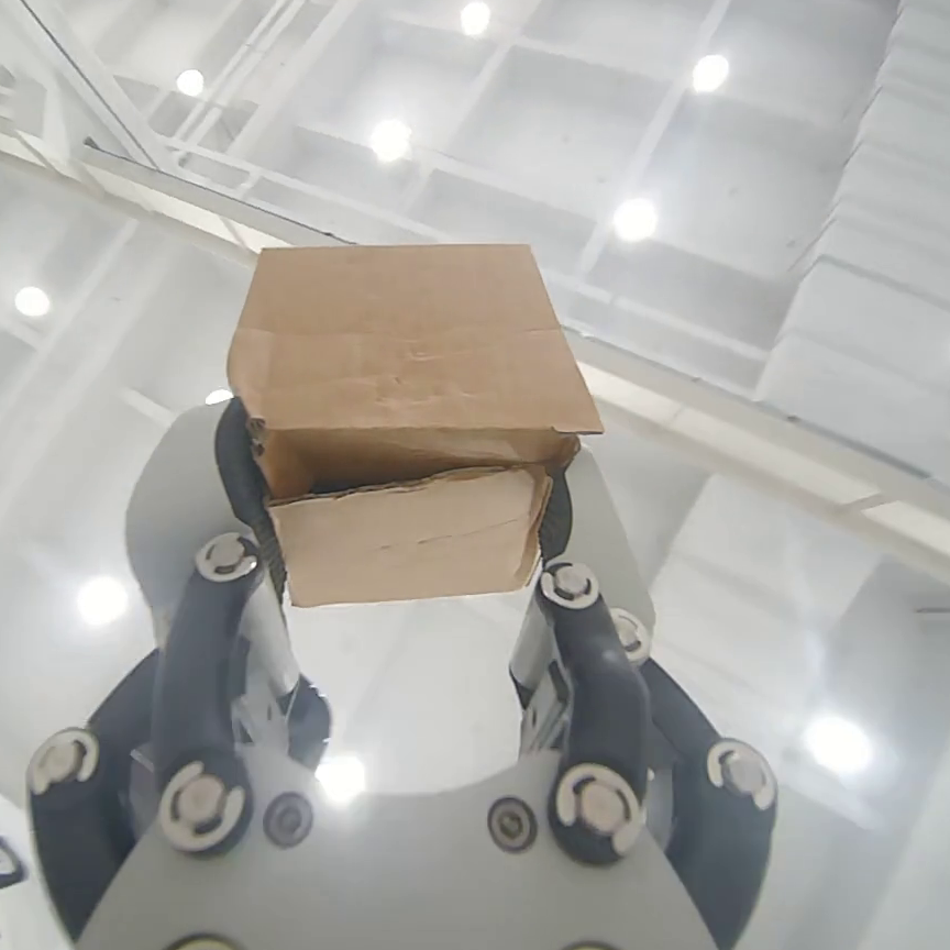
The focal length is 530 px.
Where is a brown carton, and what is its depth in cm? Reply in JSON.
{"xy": [413, 393], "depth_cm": 11.4}
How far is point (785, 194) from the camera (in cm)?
568.9
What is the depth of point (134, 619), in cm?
596.2
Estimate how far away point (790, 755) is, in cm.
518.3
